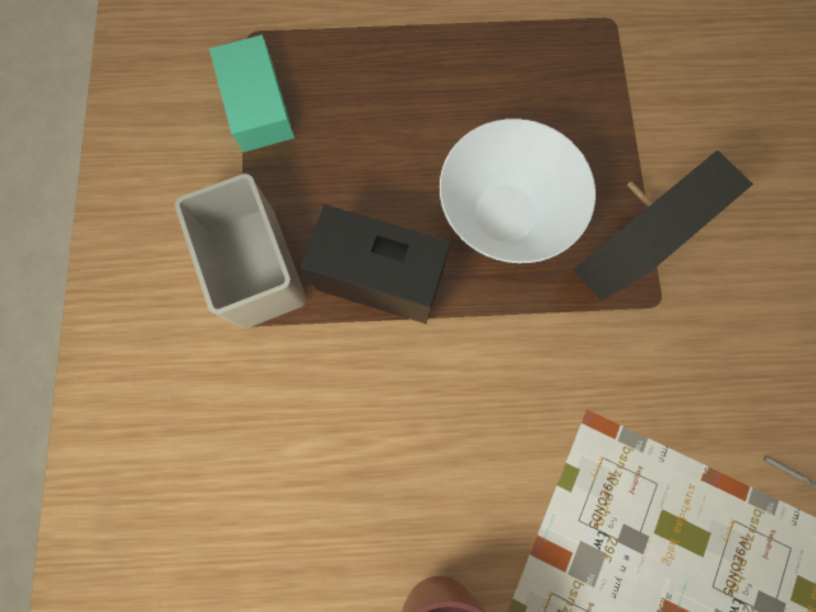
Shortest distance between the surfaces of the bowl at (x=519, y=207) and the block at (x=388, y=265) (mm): 13 mm
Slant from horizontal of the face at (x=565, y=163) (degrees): 57 deg
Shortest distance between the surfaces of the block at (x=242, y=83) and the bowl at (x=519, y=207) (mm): 151 mm
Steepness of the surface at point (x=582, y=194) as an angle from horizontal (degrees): 58 deg
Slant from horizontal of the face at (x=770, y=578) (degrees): 0 deg
